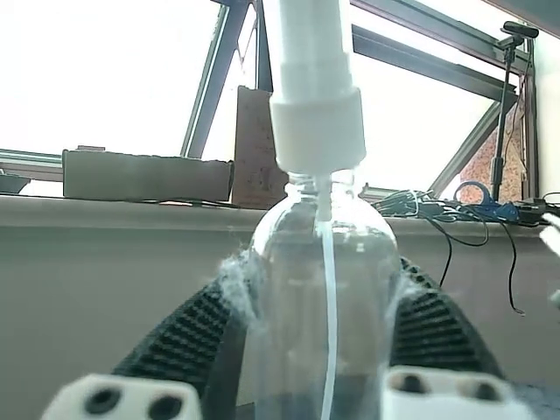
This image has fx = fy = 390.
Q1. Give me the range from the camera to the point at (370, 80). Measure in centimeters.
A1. 106.4 cm

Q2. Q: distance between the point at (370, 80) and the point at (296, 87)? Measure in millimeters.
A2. 1046 mm

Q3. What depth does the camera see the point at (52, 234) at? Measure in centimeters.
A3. 42.0 cm

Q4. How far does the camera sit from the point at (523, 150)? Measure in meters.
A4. 1.231 m

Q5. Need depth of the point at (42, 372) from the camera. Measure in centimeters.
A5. 41.5 cm

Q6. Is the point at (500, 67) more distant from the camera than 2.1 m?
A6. no

